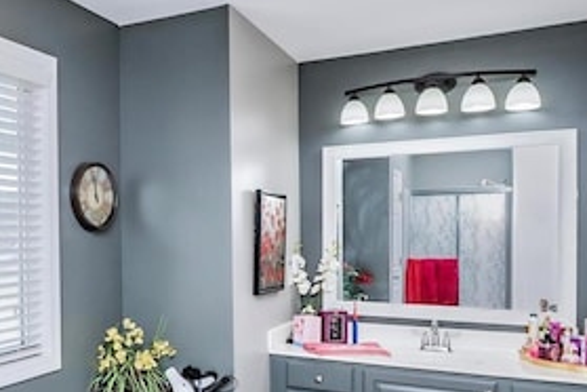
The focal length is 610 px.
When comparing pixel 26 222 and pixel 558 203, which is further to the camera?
pixel 558 203

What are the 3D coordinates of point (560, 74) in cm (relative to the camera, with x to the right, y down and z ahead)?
(134, -61, 370)

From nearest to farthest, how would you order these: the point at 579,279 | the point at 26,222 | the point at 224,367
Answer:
the point at 26,222, the point at 224,367, the point at 579,279

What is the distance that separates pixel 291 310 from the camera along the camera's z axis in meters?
3.76

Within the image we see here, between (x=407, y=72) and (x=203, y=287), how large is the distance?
1.84 meters

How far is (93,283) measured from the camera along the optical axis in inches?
112

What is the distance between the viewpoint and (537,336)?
3.43 metres

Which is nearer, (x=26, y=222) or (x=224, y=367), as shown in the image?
(x=26, y=222)

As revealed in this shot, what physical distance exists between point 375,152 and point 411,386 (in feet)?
4.59

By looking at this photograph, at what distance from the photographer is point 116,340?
283cm

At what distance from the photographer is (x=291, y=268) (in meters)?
3.71

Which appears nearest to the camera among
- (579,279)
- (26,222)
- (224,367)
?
(26,222)

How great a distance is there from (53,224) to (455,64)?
2457mm

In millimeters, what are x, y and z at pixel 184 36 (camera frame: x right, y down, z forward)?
(-552, -778, 3069)

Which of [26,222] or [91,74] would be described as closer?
[26,222]

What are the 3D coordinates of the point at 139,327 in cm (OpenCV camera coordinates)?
(-78, 67, 299)

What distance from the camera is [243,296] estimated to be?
3.05 meters

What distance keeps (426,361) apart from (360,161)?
4.16ft

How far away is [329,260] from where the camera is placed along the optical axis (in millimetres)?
3840

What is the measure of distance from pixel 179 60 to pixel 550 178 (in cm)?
206

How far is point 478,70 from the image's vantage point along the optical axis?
12.5ft

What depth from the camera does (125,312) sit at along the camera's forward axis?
10.0 feet

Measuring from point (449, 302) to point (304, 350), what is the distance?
0.92 m
